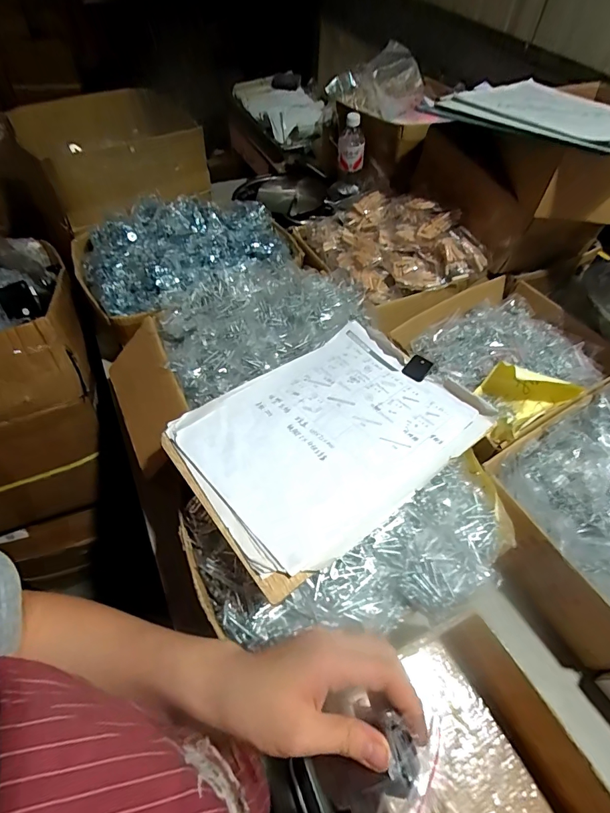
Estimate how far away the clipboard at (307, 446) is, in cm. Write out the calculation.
Opposite edges: (231, 546), (455, 385)
Real size ≈ 31.3 cm
Size in pixels = √((455 - 231)² + (546 - 385)²) = 276 px
Focal length ≈ 410 px
Depth = focal length · real size / size in pixels = 410 · 31.3 / 276 = 46.5 cm
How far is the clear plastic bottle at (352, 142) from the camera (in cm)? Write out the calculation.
Opposite edges: (351, 111), (351, 174)
Real size ≈ 14.6 cm
Size in pixels = 174 - 111 = 63 px
Depth = focal length · real size / size in pixels = 410 · 14.6 / 63 = 95.0 cm
